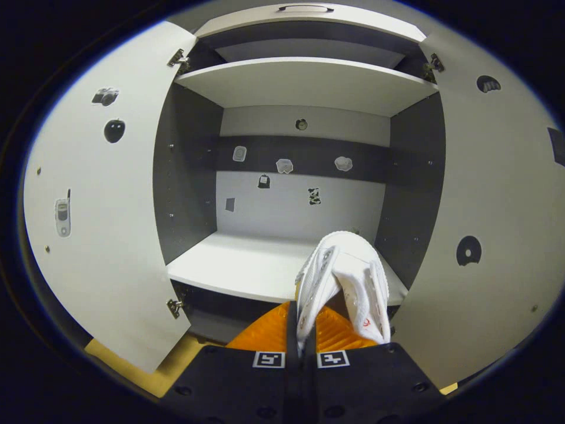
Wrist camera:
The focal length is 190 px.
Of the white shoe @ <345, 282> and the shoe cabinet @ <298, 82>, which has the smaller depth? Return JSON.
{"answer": "white shoe"}
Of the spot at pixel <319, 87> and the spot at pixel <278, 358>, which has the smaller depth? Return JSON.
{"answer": "spot at pixel <278, 358>"}
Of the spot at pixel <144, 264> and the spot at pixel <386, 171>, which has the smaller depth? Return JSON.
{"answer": "spot at pixel <144, 264>"}
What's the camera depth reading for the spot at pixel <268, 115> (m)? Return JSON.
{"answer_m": 0.469}
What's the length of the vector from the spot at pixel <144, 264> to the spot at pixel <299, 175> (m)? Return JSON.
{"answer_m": 0.438}
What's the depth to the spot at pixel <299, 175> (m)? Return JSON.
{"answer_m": 0.502}
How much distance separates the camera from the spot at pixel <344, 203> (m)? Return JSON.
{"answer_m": 0.500}
